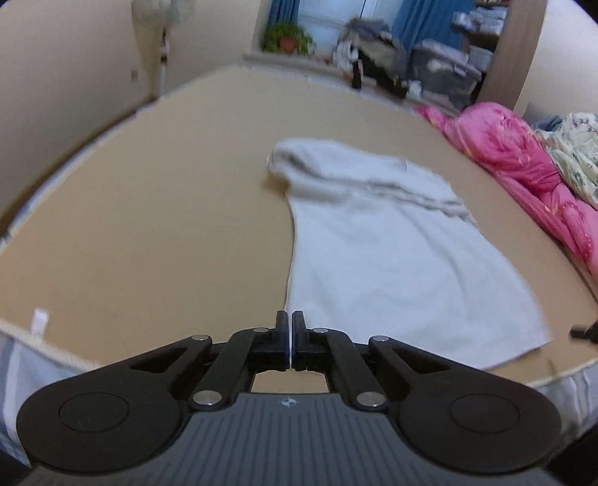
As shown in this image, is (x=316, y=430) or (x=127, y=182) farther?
(x=127, y=182)

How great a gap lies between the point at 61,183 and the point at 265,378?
48.8 centimetres

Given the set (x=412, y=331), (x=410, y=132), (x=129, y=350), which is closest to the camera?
(x=129, y=350)

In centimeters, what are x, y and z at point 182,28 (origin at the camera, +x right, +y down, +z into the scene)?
(-79.2, -161.5, 145.2)

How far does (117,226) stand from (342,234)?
0.328 meters

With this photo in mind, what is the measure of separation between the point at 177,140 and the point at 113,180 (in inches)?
7.59

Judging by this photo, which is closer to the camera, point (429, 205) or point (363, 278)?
point (363, 278)

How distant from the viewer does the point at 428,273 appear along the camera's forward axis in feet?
1.300

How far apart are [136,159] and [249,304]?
39.0cm

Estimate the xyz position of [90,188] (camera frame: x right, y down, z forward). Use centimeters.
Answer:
(-34.4, -10.5, 38.3)

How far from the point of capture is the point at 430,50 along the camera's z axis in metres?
1.625

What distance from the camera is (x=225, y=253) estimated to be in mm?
348

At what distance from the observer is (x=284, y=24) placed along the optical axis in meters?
1.779

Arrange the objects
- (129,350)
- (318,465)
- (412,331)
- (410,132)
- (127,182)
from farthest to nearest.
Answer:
(410,132) > (127,182) > (412,331) > (129,350) > (318,465)

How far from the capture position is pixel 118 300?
0.265 m

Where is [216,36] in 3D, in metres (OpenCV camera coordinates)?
(-0.541, -1.551, 1.550)

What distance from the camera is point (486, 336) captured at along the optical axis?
33.0 cm

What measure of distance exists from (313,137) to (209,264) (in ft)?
1.679

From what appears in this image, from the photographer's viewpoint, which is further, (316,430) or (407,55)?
(407,55)

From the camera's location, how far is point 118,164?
0.448 m

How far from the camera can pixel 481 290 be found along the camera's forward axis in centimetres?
39.9

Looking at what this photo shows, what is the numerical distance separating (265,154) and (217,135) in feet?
0.444

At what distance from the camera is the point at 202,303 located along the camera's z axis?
0.953 ft
